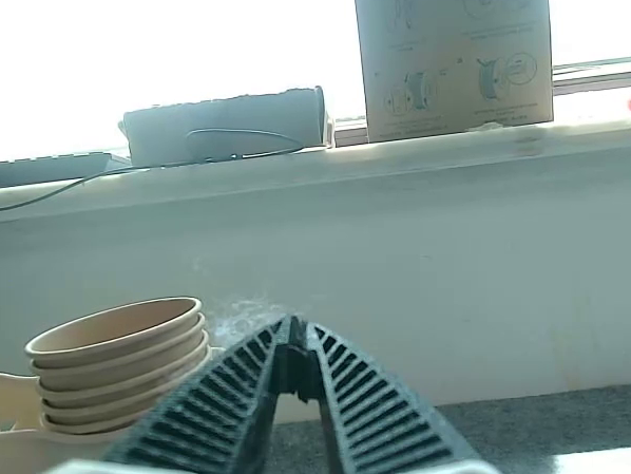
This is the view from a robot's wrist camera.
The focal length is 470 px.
Identify whichever of the cups near x=123, y=354 and the point at x=274, y=147 lies farther from the camera. Reply in plain English.
It would be the point at x=274, y=147.
how far between the cups near x=123, y=354 and the box near x=453, y=58
Reply in plain English.
~41.1 cm
What's the camera depth reading for the box near x=453, y=58? Reply in plain English.
46.5 cm or so.
If I'm looking through this camera, how far away is the point at x=511, y=11? Reply in plain English.
Estimated at 44.7 cm.
what's the real distance the point at x=457, y=276 to the point at x=513, y=292
Reply in plain English.
About 5.8 cm.
does the point at x=311, y=288 exceed 30 cm in distance from the camera
Yes or no?
Yes.
Depth of the point at x=457, y=276 from the viewer? Reply in plain English.
The depth is 47.0 cm.
